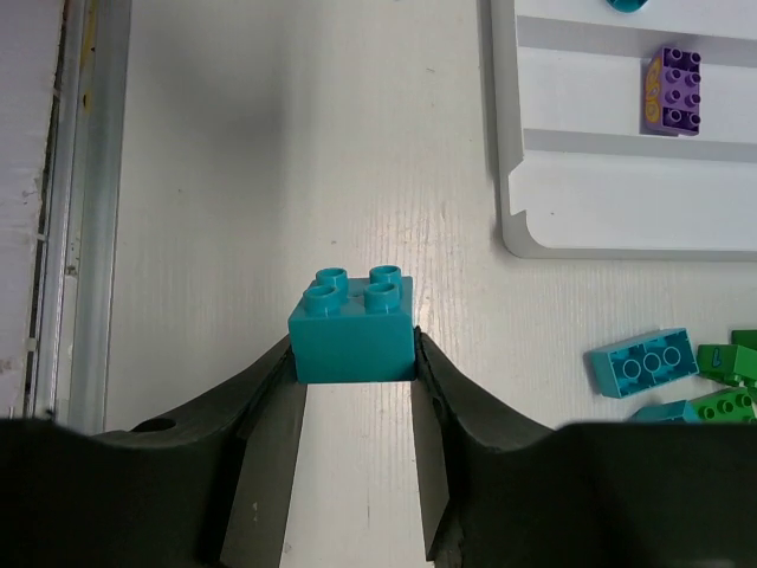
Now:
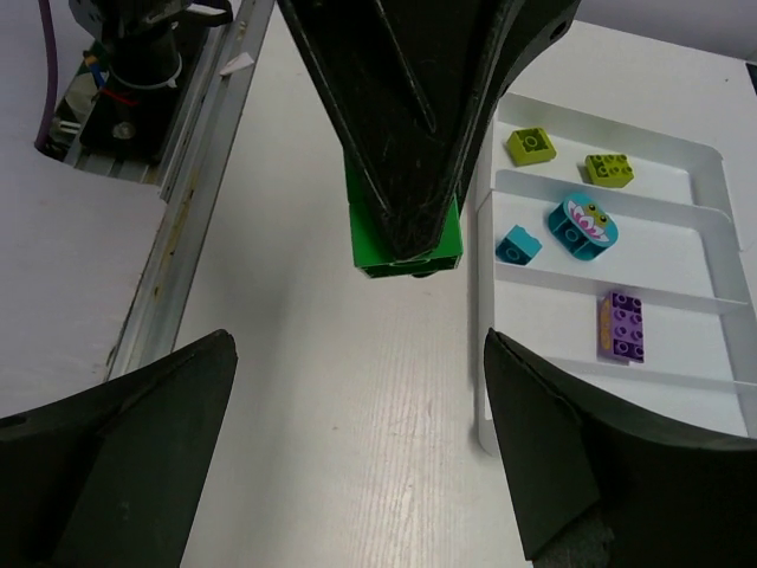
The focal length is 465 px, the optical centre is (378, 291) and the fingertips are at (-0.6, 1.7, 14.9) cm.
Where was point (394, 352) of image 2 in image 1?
[396, 148]
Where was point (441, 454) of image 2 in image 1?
[461, 261]
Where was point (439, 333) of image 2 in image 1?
[449, 118]
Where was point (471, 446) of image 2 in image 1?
[494, 249]
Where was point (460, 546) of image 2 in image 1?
[488, 354]
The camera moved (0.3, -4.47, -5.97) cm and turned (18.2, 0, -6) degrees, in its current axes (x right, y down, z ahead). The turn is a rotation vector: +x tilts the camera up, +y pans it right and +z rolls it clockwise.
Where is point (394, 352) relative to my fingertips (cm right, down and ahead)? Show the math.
In image 1: (396, 148)
Lens distortion: small
Corrected for the turn = (396, 148) rotated by (-18.2, 0, 6) degrees = (402, 302)
Parallax in y = 302 - 352 = -50 px
Pixels from centre = 302 - 291 = 11 px
Depth = (focal length * move down - pixels from centre * move ahead) / parallax = (465 * (-4.47) - 11 * (-5.97)) / (-50) = (-2078.55 - (-65.67)) / (-50) = -2012.88 / (-50) = 40.3 cm
Right of the camera = (x - centre x) * depth / focal length = (394 - 378) * 40.3 / 465 = 1.4 cm
Down from the camera = (y - centre y) * depth / focal length = (352 - 291) * 40.3 / 465 = 5.3 cm
Offset = (right, down, depth) - fingertips = (1.4, 5.3, 40.3) - (-0.6, 1.7, 14.9) = (2.0, 3.6, 25.4) cm
Would the fingertips close on that exact spot? no
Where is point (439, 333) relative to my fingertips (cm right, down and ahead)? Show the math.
In image 1: (449, 118)
Lens distortion: small
Corrected for the turn = (449, 118) rotated by (-18.2, 0, 6) degrees = (454, 281)
Parallax in y = 281 - 333 = -52 px
Pixels from centre = 281 - 291 = -10 px
Depth = (focal length * move down - pixels from centre * move ahead) / parallax = (465 * (-4.47) - (-10) * (-5.97)) / (-52) = (-2078.55 - 59.7) / (-52) = -2138.25 / (-52) = 41.1 cm
Right of the camera = (x - centre x) * depth / focal length = (439 - 378) * 41.1 / 465 = 5.4 cm
Down from the camera = (y - centre y) * depth / focal length = (333 - 291) * 41.1 / 465 = 3.7 cm
Offset = (right, down, depth) - fingertips = (5.4, 3.7, 41.1) - (-0.6, 1.7, 14.9) = (6.0, 2.0, 26.2) cm
Would the fingertips close on that exact spot? no
